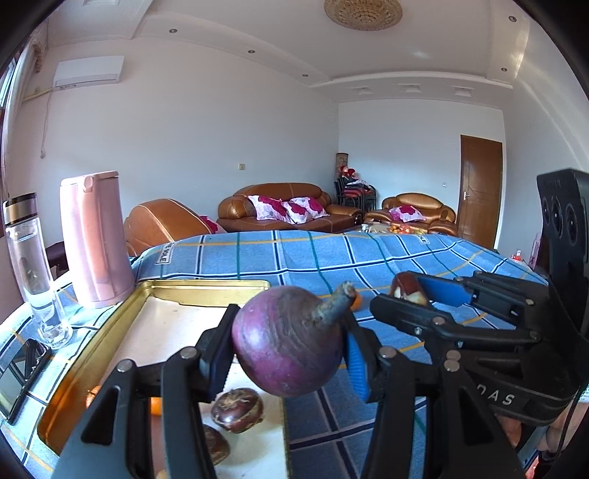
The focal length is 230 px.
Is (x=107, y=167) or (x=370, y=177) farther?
(x=370, y=177)

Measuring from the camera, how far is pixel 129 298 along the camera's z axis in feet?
0.782

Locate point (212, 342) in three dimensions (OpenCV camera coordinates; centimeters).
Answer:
(-3.0, 3.6, 8.2)

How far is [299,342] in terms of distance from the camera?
7.8 centimetres

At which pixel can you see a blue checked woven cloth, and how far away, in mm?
(368, 258), 458 mm

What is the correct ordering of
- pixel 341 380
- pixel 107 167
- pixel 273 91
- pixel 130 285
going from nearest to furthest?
1. pixel 341 380
2. pixel 130 285
3. pixel 107 167
4. pixel 273 91

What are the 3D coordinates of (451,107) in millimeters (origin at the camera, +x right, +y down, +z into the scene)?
(3036, -2687, 2671)

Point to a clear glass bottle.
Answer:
(31, 265)

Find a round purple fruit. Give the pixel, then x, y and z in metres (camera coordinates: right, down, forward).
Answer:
(287, 341), at (0.000, 0.033, 0.078)

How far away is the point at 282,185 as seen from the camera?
10.388 ft

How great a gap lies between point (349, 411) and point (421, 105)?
15.809ft

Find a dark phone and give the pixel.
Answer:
[18, 376]

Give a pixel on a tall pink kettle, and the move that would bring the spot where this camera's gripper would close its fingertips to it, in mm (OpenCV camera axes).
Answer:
(96,240), offset (-265, -51, 97)

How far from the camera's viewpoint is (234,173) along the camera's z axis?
9.084 feet

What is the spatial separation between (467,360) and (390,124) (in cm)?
473.9

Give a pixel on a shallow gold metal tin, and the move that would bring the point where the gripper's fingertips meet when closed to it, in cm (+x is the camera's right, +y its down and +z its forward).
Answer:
[206,289], offset (-11.5, 1.9, 17.2)

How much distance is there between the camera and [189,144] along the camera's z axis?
2.209 m

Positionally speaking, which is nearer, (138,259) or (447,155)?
(138,259)

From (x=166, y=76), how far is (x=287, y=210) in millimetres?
2245

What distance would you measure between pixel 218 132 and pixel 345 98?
9.843 ft

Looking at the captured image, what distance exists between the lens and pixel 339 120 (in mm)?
4198

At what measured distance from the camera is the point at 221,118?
240.0cm

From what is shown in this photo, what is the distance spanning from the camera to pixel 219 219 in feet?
8.759
